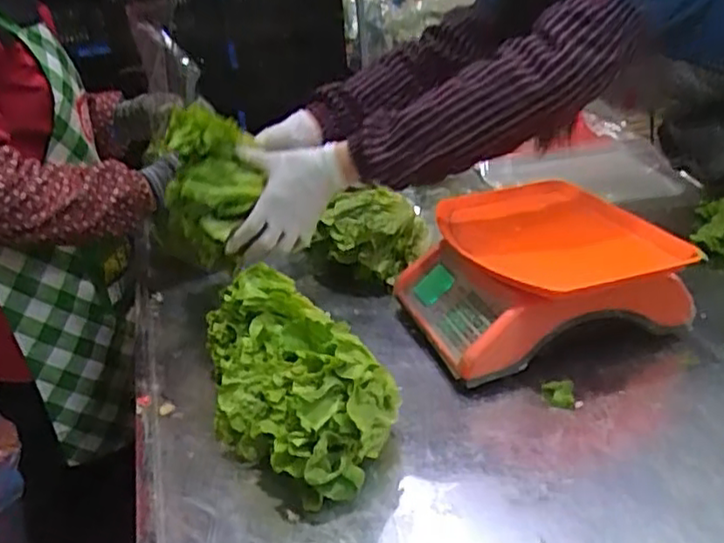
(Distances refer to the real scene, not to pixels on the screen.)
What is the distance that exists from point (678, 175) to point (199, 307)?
33.40 inches

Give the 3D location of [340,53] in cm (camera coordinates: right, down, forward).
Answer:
(-7.1, -70.1, 223.5)

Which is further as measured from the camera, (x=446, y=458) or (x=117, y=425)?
(x=117, y=425)

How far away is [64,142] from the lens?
1052 mm

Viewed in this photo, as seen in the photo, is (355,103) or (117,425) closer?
(355,103)

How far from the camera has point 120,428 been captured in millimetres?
1217

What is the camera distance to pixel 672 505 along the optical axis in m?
0.595

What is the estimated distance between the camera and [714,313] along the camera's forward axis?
35.62 inches

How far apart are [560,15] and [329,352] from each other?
47.2cm

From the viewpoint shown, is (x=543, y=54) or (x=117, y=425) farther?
(x=117, y=425)

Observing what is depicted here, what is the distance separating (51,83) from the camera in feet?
3.234

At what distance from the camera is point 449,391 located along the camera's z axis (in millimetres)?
774

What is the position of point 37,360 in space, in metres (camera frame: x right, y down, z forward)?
(-0.497, 0.136, 1.056)

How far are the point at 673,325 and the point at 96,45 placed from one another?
1.901 m

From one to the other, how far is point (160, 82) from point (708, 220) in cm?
89.7

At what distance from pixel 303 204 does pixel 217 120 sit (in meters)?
0.147

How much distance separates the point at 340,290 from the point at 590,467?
500 mm

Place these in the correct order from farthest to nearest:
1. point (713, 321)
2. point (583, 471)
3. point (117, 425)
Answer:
1. point (117, 425)
2. point (713, 321)
3. point (583, 471)

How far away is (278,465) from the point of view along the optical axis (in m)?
0.632

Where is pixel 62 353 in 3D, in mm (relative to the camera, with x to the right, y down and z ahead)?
(-469, 129, 1079)

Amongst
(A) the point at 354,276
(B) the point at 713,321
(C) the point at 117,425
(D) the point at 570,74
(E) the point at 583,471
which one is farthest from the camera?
(C) the point at 117,425

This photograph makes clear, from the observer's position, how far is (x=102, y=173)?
956 mm

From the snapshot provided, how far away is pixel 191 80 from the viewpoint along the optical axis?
3.289 feet
